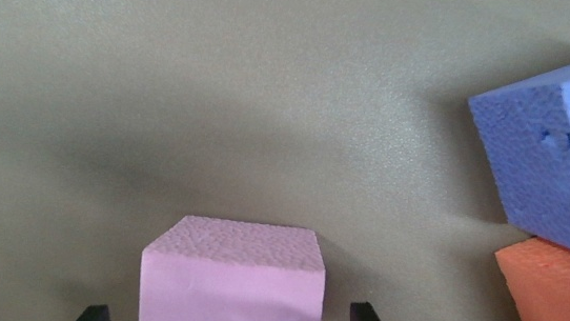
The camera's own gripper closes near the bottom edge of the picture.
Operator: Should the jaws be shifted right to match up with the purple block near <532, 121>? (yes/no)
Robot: Yes.
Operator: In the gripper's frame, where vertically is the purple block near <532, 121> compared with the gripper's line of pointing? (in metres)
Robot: Up by 0.08 meters.
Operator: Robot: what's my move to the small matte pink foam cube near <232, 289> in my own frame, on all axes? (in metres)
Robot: Right by 0.00 meters / up by 0.03 meters / back by 0.04 meters.
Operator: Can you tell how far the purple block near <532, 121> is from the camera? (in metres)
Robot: Approximately 0.14 meters.
